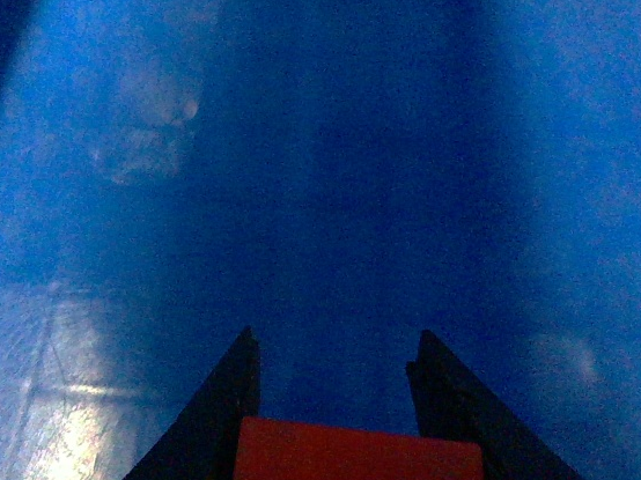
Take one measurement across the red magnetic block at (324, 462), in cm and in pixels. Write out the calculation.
Physical size ≈ 3.6 cm
Endpoints: (236, 462), (481, 462)
Apparent size = 481 - 236 = 245 px
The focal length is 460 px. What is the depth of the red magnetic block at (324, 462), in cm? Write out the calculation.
Distance = focal length * physical size / apparent size = 460 * 3.6 / 245 = 6.8 cm
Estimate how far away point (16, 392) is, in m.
0.13
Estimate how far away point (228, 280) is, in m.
0.14
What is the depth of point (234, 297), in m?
0.14
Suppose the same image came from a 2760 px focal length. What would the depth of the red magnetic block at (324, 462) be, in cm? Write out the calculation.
Distance = focal length * physical size / apparent size = 2760 * 3.6 / 245 = 40.6 cm
